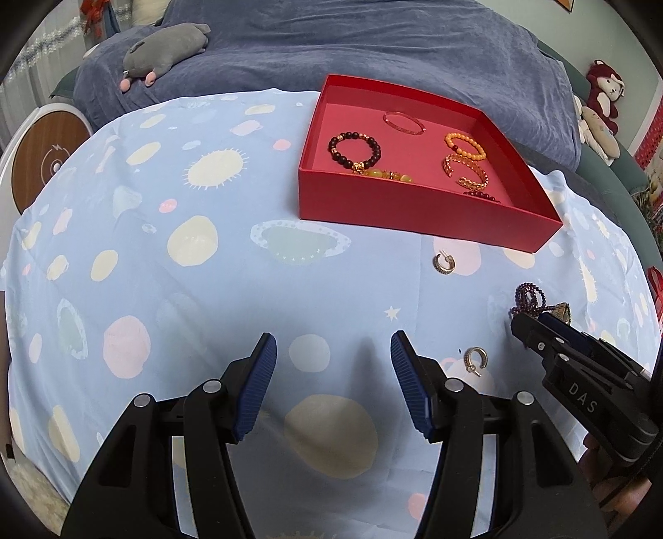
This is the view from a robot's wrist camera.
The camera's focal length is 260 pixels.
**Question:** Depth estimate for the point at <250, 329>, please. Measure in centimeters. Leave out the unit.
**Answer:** 14.6

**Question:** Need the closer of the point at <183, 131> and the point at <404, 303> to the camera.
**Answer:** point at <404, 303>

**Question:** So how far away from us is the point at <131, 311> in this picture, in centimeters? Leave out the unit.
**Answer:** 14.0

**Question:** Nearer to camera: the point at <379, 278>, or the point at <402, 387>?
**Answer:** point at <402, 387>

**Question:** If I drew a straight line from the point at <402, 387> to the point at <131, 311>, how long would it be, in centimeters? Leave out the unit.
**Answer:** 18.0

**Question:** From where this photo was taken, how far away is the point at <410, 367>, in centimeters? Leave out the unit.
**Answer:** 8.9

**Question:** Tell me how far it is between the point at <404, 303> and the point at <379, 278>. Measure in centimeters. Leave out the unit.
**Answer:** 2.4

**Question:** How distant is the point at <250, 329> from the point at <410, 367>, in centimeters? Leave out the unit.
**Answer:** 9.8

